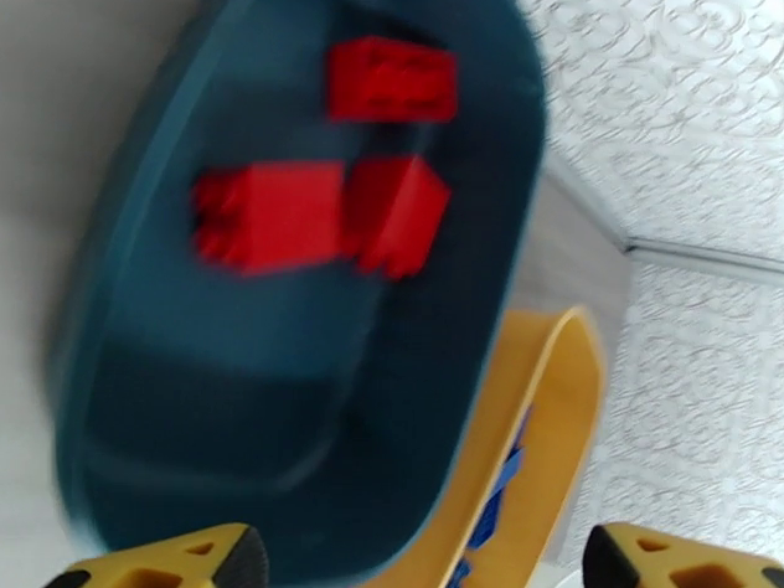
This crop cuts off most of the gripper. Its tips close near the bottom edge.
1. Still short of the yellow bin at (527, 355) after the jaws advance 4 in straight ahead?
Yep
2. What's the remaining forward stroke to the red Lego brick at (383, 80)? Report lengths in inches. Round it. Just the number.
6
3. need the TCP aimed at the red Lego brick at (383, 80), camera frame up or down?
up
